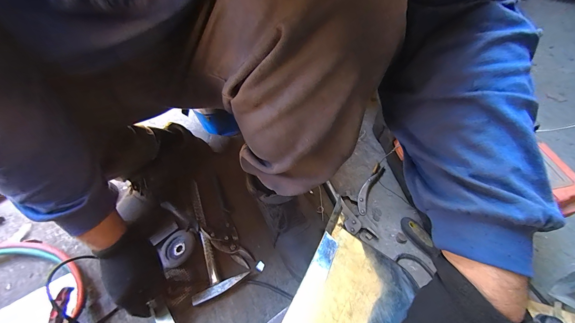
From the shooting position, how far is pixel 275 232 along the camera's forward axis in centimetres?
49.6

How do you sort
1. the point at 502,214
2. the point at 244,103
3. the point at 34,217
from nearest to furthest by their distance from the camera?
the point at 502,214 < the point at 244,103 < the point at 34,217

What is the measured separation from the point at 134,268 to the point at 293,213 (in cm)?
29.8

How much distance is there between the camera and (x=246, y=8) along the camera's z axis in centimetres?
18.7

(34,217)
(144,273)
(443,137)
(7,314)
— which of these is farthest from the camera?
(7,314)

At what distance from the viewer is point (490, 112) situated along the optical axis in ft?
0.61

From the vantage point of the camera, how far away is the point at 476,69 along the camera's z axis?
0.19 m

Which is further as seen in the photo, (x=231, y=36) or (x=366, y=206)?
(x=366, y=206)

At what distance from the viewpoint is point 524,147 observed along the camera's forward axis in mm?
182

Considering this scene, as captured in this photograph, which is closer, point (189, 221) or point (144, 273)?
point (144, 273)

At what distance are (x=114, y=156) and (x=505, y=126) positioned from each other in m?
0.54

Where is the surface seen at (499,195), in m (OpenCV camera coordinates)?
(0.151, 0.024, 0.175)

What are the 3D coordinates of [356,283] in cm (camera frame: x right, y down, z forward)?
(7.8, 13.8, 27.9)

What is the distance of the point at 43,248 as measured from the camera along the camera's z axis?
57.4 cm

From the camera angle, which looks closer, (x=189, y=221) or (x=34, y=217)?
(x=34, y=217)

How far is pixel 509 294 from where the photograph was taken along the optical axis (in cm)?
16.6

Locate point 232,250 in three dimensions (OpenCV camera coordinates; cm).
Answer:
(-11.8, 19.2, 53.2)

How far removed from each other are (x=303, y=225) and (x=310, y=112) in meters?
0.33

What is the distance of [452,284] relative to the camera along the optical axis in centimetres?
18.6

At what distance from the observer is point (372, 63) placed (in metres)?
0.19

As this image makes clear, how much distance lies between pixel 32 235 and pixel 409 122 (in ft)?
2.82

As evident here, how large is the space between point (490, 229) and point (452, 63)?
0.13 metres

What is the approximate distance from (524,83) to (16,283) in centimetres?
92.8
